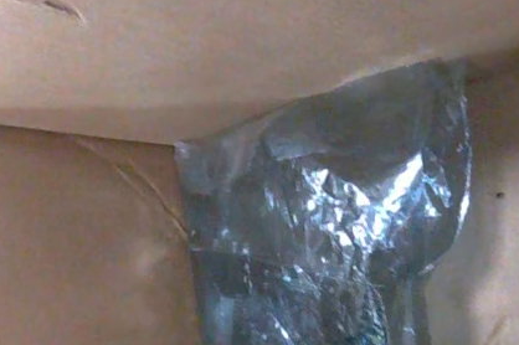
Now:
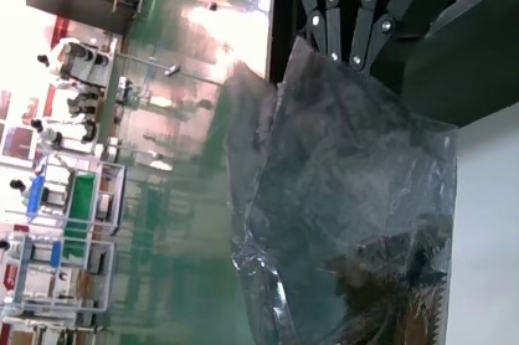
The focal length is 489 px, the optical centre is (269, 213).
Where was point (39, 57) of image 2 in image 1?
out of view
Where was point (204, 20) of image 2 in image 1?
out of view
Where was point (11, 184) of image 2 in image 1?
out of view
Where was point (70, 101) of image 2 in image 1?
out of view
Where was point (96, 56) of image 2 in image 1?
out of view
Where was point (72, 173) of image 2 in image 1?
out of view
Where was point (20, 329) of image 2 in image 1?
out of view
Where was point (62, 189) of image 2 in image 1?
out of view
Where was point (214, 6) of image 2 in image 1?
out of view
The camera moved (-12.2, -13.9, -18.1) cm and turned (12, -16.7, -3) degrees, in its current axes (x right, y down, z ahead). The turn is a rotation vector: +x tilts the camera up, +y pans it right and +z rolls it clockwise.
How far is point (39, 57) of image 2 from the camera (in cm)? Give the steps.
Match in image 1: out of view, so can't triangulate
Depth ≈ 686.0 cm
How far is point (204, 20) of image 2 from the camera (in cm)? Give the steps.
Match in image 1: out of view, so can't triangulate
Depth ≈ 455.1 cm
